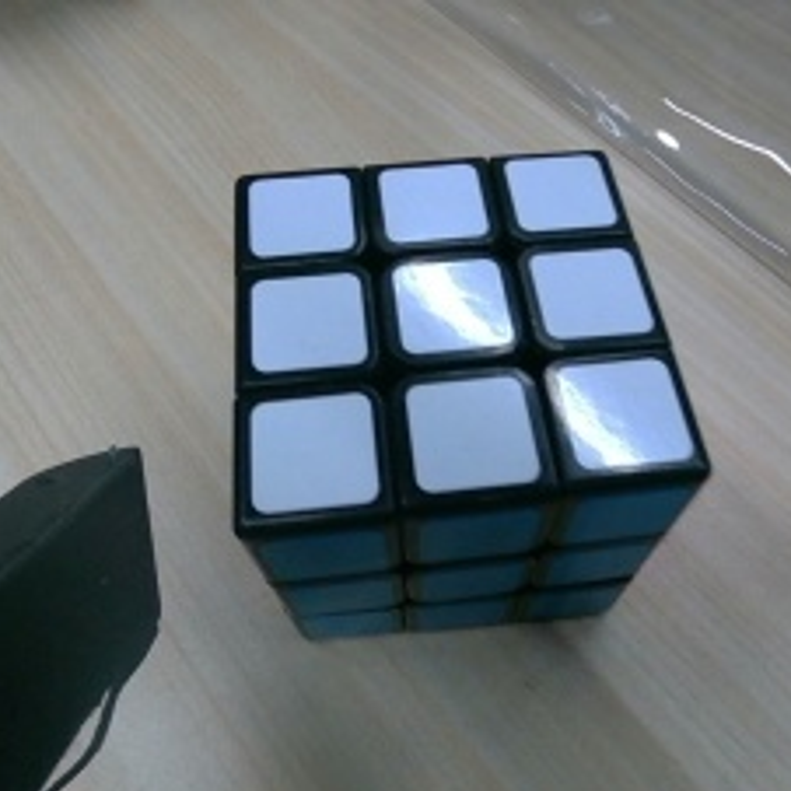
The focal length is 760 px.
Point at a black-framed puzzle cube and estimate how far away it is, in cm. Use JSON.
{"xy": [474, 456], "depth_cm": 8.9}
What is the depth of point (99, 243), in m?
0.176
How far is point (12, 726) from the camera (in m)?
0.061
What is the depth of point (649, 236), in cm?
18.3
